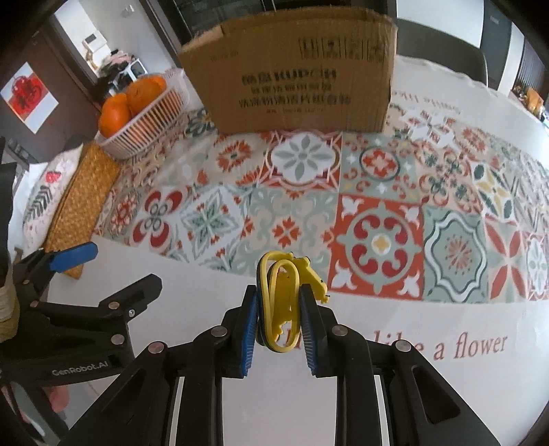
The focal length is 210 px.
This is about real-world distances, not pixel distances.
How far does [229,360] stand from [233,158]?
252mm

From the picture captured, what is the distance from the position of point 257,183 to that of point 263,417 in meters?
0.248

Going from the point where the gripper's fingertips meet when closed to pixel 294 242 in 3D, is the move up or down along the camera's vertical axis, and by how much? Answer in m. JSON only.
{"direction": "up", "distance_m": 0.031}

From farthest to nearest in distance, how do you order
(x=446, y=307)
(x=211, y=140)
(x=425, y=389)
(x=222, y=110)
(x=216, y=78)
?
(x=211, y=140) → (x=222, y=110) → (x=216, y=78) → (x=446, y=307) → (x=425, y=389)

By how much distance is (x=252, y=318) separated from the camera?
0.294ft

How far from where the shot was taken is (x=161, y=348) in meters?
0.061

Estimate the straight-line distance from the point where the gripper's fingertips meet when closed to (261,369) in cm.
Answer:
9.1

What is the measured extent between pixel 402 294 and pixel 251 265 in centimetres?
14.6

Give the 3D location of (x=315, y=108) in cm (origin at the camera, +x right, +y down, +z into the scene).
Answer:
(4.5, -15.1, 21.6)

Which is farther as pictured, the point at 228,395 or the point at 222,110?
the point at 222,110

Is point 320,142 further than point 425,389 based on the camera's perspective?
Yes

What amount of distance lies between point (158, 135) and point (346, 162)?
1.156 feet

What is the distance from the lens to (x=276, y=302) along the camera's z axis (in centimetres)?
11.1

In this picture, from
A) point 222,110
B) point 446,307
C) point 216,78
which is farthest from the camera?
point 222,110

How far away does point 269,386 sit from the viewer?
0.510 feet

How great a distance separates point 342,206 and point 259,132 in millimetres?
164

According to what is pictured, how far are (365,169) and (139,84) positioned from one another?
40.8 centimetres

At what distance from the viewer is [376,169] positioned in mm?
213

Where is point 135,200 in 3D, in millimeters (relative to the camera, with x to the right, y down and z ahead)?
(-233, -59, 286)

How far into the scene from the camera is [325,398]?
0.141 m

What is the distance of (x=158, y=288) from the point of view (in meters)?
0.128

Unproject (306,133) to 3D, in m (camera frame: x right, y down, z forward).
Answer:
(0.037, -0.134, 0.254)

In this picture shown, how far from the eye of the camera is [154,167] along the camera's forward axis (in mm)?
306

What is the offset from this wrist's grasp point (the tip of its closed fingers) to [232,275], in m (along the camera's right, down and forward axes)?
(-0.046, 0.002, 0.074)

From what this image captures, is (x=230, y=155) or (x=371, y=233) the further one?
(x=230, y=155)

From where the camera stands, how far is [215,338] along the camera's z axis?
6.9 cm

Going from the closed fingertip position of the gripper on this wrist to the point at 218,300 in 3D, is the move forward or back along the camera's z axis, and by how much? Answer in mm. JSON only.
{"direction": "forward", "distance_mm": 67}
